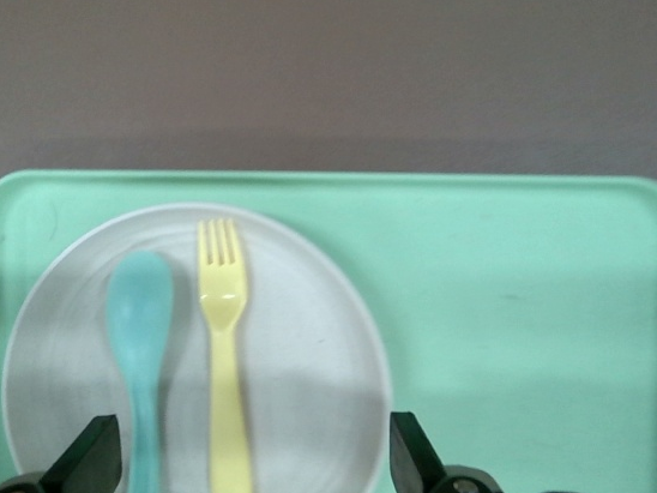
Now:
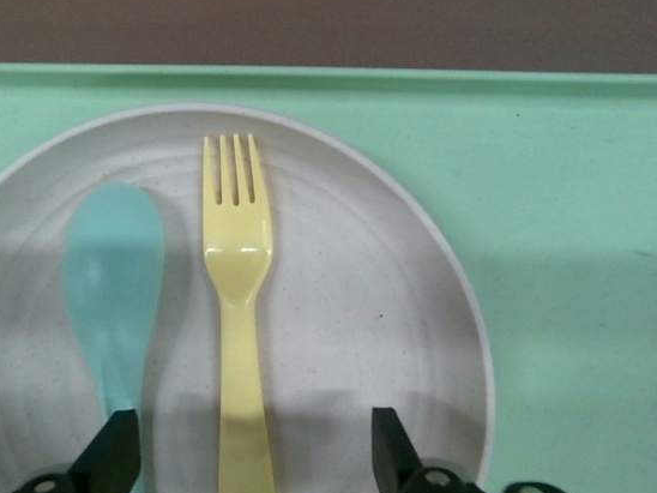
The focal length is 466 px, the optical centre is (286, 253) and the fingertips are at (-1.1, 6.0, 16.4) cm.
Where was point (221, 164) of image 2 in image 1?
[210, 238]
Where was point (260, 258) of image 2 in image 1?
[237, 302]
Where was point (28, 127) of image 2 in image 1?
[81, 210]
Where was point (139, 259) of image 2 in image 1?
[156, 301]
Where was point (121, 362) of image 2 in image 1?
[143, 370]
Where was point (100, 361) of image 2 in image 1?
[129, 369]
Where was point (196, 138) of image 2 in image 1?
[194, 220]
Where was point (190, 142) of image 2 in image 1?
[190, 222]
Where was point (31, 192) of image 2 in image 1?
[85, 257]
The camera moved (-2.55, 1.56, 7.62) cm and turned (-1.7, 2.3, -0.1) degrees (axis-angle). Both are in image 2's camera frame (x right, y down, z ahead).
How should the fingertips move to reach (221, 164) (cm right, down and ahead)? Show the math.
In image 1: (210, 238)
Lens distortion: small
With the camera's turn undone = (210, 238) rotated by (1.7, -2.3, 0.1) degrees = (191, 224)
Parallax in y = 224 - 164 = 60 px
Pixels from centre = 224 - 253 = -29 px
Depth = (focal length * move down - pixels from centre * move ahead) / parallax = (466 * 1.56 - (-29) * 7.62) / 60 = (726.96 - (-220.98)) / 60 = 947.94 / 60 = 15.8 cm
Right of the camera = (x - centre x) * depth / focal length = (221 - 286) * 15.8 / 466 = -2.2 cm
Down from the camera = (y - centre y) * depth / focal length = (164 - 253) * 15.8 / 466 = -3.0 cm
From the fingertips = (right, down, depth) - fingertips = (-2.2, -3.0, 15.8) - (-1.1, 6.0, 16.4) = (-1.1, -9.0, -0.6) cm
Between the fingers? no
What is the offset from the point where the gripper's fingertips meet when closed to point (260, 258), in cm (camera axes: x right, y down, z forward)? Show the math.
In image 1: (237, 302)
Lens distortion: small
With the camera's turn undone = (237, 302) rotated by (1.7, -2.3, 0.1) degrees = (218, 288)
Parallax in x = 218 - 260 = -42 px
Pixels from centre = 218 - 286 = -68 px
Depth = (focal length * move right - pixels from centre * move ahead) / parallax = (466 * (-2.55) - (-68) * 7.62) / (-42) = (-1188.3 - (-518.16)) / (-42) = -670.14 / (-42) = 16.0 cm
Right of the camera = (x - centre x) * depth / focal length = (260 - 286) * 16.0 / 466 = -0.9 cm
Down from the camera = (y - centre y) * depth / focal length = (258 - 253) * 16.0 / 466 = 0.2 cm
From the fingertips = (right, down, depth) - fingertips = (-0.9, 0.2, 16.0) - (-1.1, 6.0, 16.4) = (0.2, -5.8, -0.4) cm
Between the fingers? no
